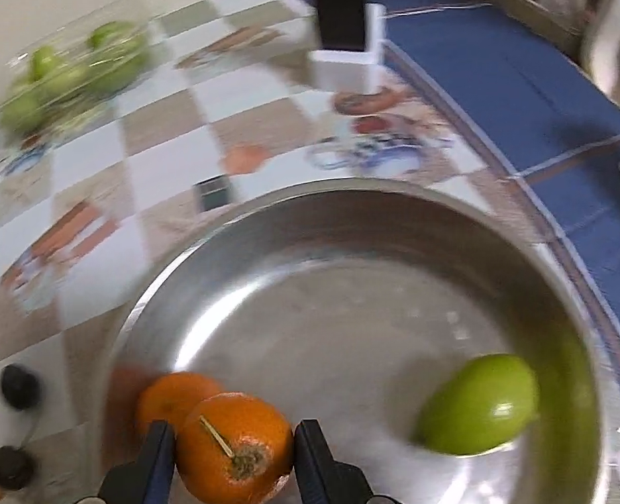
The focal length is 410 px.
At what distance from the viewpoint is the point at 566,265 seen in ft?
0.688

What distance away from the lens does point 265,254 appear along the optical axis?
20.9 cm

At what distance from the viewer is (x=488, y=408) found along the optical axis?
0.464ft

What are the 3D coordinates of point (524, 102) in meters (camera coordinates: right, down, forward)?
(0.180, -0.128, 0.286)

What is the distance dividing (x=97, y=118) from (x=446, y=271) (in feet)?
1.024

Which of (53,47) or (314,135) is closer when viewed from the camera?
(314,135)

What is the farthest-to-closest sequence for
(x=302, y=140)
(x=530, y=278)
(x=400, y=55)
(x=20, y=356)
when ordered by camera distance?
1. (x=400, y=55)
2. (x=302, y=140)
3. (x=20, y=356)
4. (x=530, y=278)

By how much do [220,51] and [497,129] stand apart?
0.821ft

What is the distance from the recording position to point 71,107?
332 mm

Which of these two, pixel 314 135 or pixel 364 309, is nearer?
pixel 364 309

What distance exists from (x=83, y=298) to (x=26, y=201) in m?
0.130

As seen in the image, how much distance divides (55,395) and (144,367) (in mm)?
72

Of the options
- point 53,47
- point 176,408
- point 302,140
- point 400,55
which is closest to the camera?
point 176,408

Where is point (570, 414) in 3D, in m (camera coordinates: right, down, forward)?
(0.126, 0.066, 0.151)

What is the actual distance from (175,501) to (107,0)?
1.681 feet

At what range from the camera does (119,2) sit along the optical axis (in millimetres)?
355

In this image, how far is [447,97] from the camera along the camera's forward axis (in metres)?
0.289

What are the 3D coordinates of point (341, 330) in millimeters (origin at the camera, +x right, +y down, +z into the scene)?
(16, 39, 199)

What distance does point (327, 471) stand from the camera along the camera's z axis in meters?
0.088

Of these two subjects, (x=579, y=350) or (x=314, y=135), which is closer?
(x=579, y=350)

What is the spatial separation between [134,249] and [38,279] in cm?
7.7

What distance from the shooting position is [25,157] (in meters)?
0.309

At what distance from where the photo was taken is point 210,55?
34.9 cm
